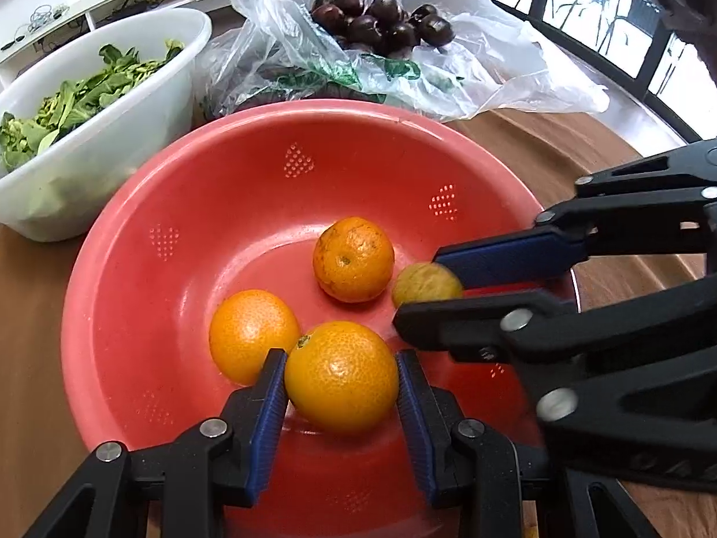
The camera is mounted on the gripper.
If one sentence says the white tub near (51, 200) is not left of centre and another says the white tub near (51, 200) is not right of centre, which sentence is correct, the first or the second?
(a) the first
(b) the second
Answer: b
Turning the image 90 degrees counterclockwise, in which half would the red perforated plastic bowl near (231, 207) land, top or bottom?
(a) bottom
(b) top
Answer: a
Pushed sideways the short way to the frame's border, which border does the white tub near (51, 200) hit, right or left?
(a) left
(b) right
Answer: a
